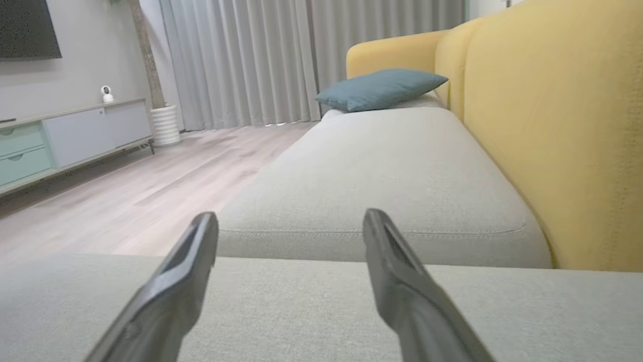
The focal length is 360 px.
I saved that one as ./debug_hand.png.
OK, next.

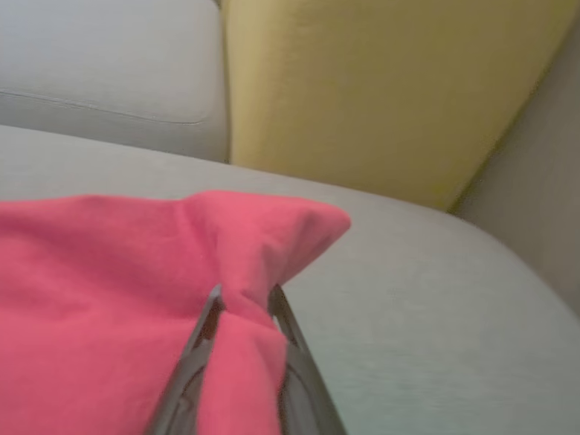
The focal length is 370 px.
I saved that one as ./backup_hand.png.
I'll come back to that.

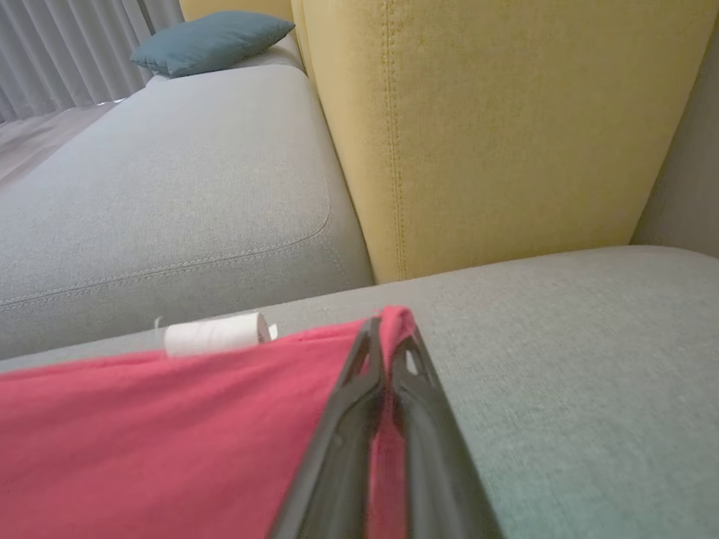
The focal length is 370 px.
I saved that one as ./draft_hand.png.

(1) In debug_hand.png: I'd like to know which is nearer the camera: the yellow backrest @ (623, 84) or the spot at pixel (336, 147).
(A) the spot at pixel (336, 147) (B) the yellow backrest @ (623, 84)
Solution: B
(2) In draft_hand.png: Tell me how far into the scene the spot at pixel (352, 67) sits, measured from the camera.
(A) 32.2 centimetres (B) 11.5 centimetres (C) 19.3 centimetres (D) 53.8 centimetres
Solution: A
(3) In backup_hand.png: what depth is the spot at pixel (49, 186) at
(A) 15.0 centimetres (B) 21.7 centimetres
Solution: B
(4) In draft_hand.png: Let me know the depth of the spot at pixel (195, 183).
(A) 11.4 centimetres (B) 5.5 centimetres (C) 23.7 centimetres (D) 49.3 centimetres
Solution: D
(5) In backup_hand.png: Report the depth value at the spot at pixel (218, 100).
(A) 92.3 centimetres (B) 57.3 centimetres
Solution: B
